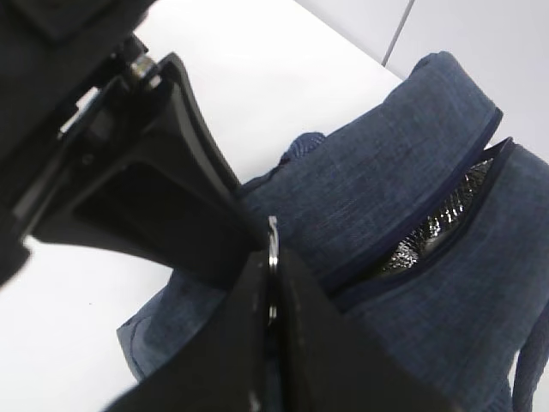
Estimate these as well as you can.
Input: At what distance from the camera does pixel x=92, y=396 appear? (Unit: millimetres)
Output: 283 millimetres
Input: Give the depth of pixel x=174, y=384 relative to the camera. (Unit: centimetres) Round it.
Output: 6 centimetres
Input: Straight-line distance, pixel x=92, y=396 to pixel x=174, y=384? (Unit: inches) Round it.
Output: 11 inches
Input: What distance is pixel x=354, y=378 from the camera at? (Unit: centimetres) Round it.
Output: 6 centimetres
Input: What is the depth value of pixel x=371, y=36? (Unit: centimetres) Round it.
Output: 56 centimetres
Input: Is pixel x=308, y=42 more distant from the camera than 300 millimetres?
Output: yes
